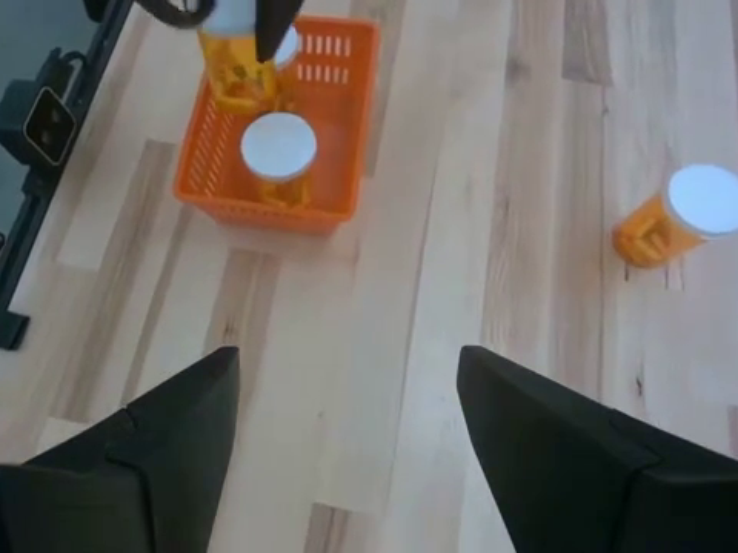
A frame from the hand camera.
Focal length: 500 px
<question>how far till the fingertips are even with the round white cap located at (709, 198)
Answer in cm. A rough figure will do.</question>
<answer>18 centimeters.</answer>
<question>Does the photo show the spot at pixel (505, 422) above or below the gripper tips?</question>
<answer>In the photo, the spot at pixel (505, 422) is below the gripper tips.</answer>
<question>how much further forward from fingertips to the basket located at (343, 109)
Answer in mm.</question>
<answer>Close to 309 millimeters.</answer>
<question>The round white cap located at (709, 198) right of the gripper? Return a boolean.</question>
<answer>true</answer>
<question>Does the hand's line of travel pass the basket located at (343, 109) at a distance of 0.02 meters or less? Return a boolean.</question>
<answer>false</answer>
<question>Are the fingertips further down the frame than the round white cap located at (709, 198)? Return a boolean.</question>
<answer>True.</answer>
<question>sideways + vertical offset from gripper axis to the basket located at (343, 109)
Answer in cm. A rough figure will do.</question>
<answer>Shift 2 centimeters right and 4 centimeters up.</answer>
